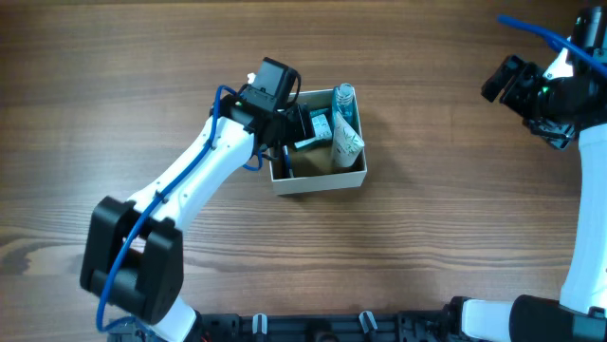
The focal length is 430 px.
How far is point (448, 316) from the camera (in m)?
0.71
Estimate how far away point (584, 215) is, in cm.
42.8
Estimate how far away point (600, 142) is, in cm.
41.0
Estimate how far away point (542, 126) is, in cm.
58.5
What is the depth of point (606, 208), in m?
0.40
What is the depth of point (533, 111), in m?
0.56
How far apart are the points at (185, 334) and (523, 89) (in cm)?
60.3
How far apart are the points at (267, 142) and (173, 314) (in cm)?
27.1
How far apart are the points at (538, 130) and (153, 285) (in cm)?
52.5
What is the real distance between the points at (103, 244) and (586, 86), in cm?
50.1
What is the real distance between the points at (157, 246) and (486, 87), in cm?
47.5
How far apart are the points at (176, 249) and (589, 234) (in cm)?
40.2
